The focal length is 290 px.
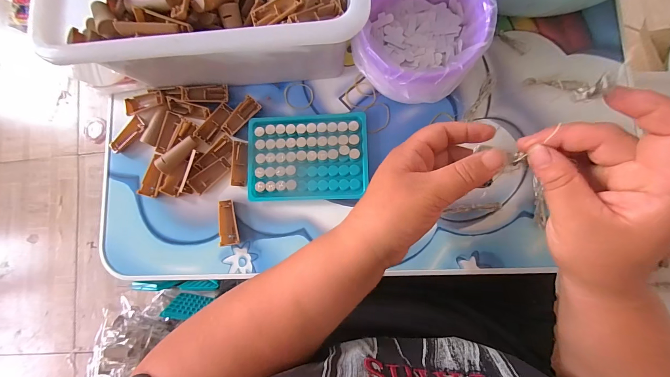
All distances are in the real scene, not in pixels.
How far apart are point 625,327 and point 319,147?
0.909 feet

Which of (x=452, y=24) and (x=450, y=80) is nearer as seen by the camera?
(x=450, y=80)

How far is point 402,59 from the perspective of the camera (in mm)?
273

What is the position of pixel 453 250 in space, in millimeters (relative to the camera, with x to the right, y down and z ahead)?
(123, 64, 304)

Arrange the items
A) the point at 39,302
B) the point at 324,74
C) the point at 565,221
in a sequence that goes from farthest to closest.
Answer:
the point at 39,302 > the point at 324,74 > the point at 565,221

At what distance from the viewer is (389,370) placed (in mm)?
210

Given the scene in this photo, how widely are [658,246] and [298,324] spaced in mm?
226

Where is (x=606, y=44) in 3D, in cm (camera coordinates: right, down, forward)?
(29.0, -15.4, 31.4)

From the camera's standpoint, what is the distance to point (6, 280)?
916mm

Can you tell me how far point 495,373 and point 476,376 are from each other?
0.046 ft

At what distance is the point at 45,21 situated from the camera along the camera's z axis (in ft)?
0.82

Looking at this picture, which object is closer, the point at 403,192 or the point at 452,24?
the point at 403,192

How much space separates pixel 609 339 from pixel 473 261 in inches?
4.56

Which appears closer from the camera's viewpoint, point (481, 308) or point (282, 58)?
point (282, 58)

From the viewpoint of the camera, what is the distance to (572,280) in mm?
199

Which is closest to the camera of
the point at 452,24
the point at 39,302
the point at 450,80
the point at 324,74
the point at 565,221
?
the point at 565,221

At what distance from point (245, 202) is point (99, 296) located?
0.91 metres

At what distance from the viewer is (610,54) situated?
31.3 centimetres

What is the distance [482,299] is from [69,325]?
3.671 ft

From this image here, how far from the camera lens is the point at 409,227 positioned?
198mm

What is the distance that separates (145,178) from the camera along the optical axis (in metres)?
0.33

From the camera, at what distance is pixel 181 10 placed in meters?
0.26

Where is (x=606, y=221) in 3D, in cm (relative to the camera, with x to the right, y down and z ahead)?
(16.1, 2.0, 17.4)
